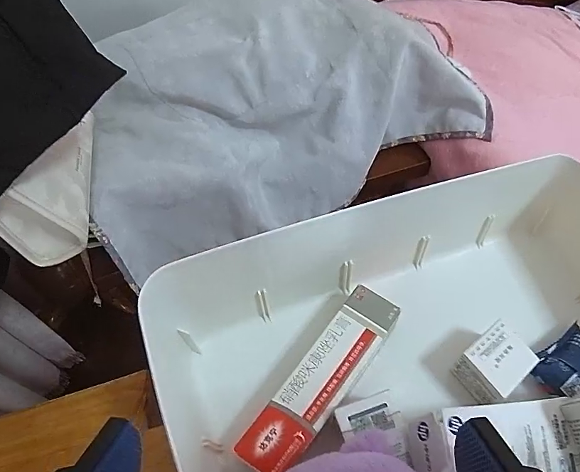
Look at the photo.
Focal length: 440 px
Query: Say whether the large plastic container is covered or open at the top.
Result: The large plastic container is open at the top.
Query: what depth is the white bin at pixel [435, 299] at
Use centimeters. A rough figure will do.
Result: approx. 29 centimetres
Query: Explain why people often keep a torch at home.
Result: A torch gives them light to see by if the power goes out.
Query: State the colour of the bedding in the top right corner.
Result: Pink
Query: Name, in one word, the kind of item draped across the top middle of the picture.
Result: Cloth
